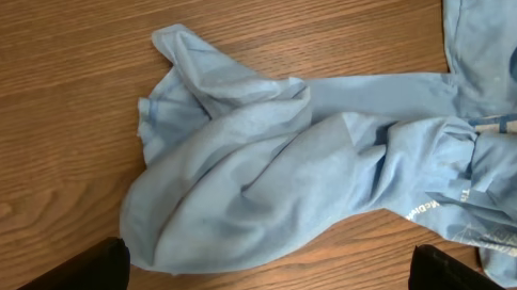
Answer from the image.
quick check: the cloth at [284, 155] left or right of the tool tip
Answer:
Should be right.
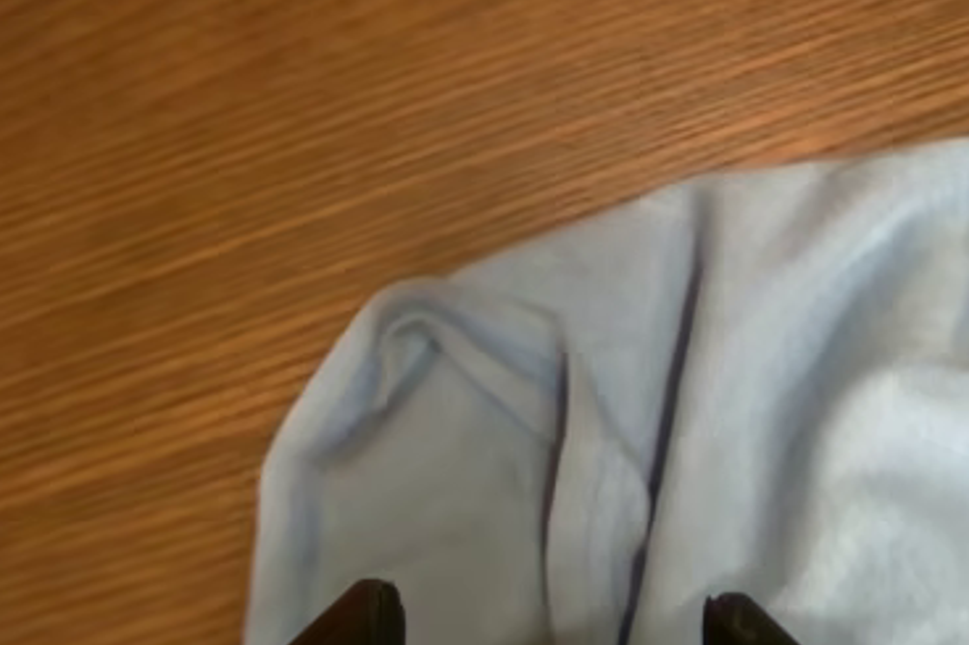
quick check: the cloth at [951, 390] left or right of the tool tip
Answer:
Should be right.
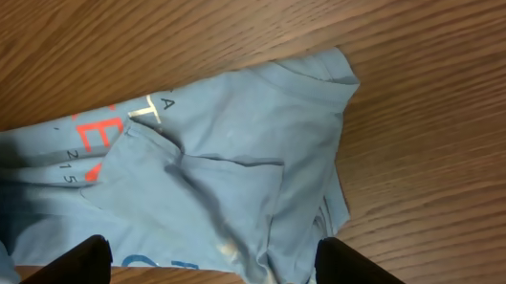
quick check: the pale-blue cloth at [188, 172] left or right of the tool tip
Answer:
Should be left.
